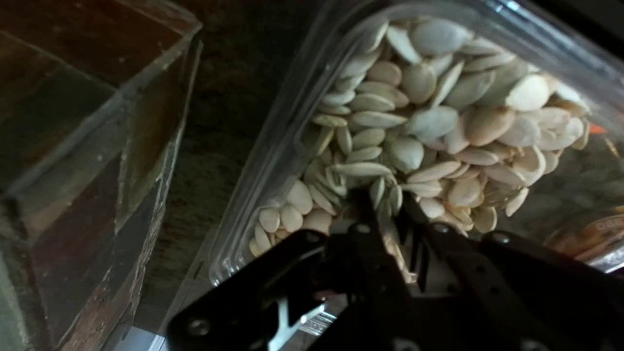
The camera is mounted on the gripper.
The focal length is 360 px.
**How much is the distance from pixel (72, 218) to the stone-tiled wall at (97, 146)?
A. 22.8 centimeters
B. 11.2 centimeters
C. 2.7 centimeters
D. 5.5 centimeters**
C

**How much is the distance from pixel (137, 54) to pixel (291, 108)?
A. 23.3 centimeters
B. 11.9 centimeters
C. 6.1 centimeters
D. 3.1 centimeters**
C

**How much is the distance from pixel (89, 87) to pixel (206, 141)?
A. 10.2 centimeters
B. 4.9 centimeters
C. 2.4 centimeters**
A

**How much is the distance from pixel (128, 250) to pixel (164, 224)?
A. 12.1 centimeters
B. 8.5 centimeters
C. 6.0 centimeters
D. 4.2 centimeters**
C

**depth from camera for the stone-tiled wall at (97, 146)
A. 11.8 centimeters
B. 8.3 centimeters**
A

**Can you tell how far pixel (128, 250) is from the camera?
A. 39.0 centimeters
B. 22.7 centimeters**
B

